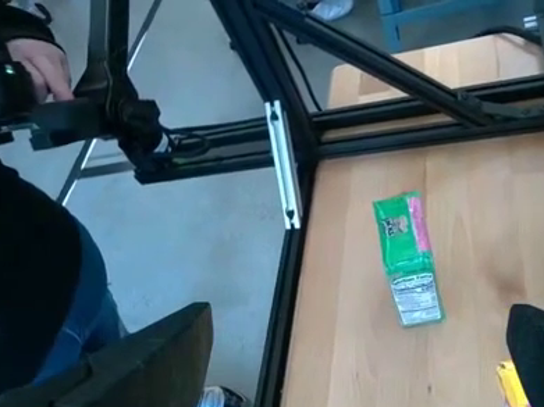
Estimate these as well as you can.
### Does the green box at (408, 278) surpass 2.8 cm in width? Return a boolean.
true

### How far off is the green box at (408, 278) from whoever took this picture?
361 mm.

